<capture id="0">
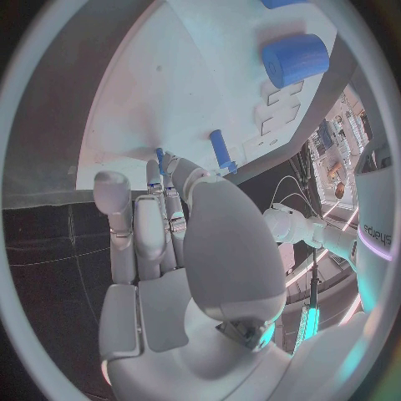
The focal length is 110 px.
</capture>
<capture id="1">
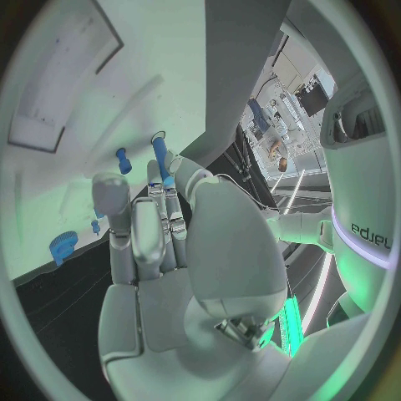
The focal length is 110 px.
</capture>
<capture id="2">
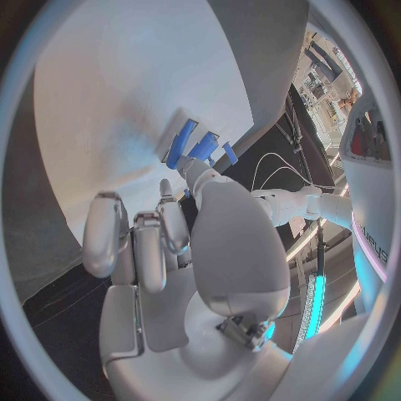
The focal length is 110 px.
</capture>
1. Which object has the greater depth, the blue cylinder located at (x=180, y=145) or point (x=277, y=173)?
Point (x=277, y=173).
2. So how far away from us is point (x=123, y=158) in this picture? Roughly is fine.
94 mm.
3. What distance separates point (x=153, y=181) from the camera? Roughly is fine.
178 mm.
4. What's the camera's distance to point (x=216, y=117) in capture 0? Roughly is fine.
128 mm.
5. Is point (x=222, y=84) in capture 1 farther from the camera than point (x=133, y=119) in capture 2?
Yes.
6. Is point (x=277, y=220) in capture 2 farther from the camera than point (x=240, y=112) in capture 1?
Yes.
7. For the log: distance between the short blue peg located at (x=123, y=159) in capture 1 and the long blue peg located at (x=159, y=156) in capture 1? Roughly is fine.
41 mm.
